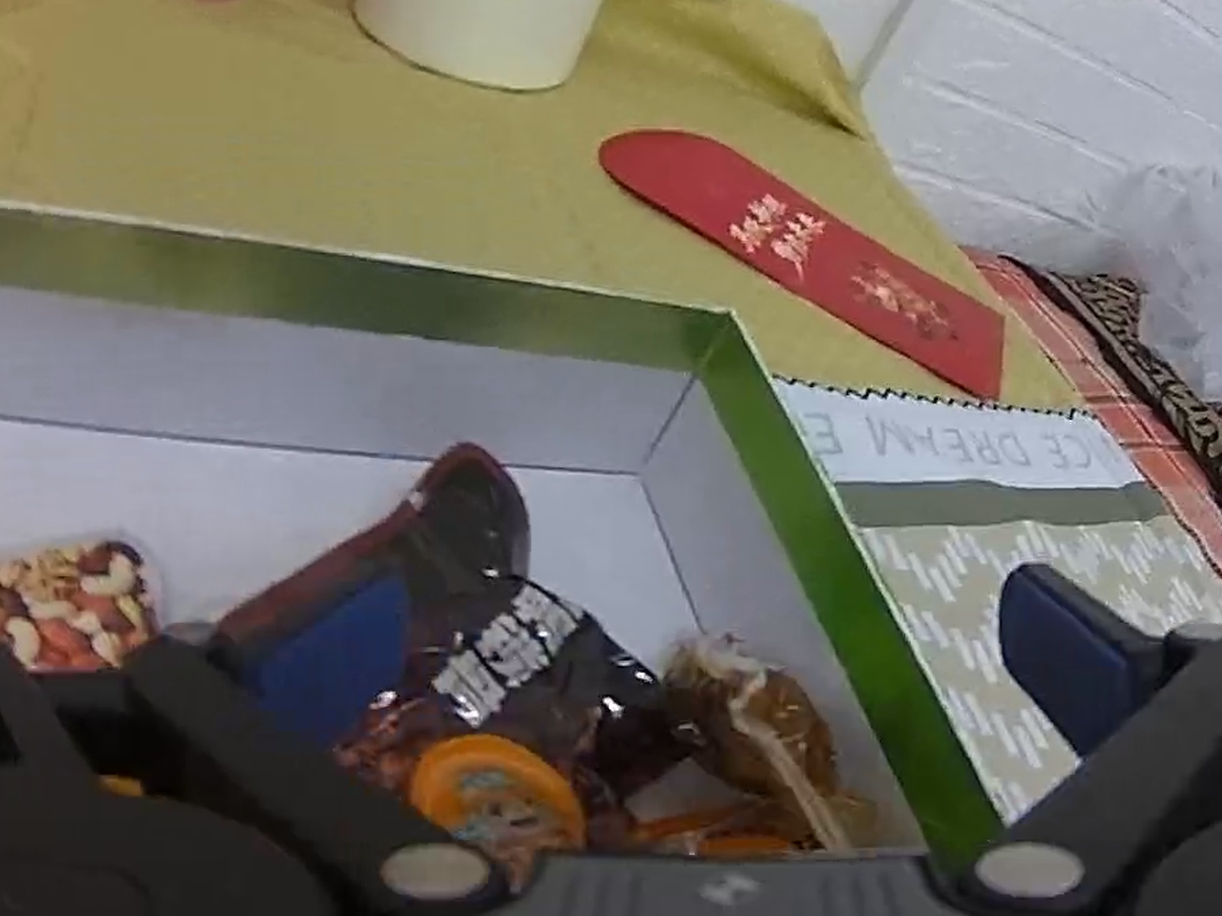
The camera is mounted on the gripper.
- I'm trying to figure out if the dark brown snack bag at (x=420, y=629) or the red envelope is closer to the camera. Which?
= dark brown snack bag
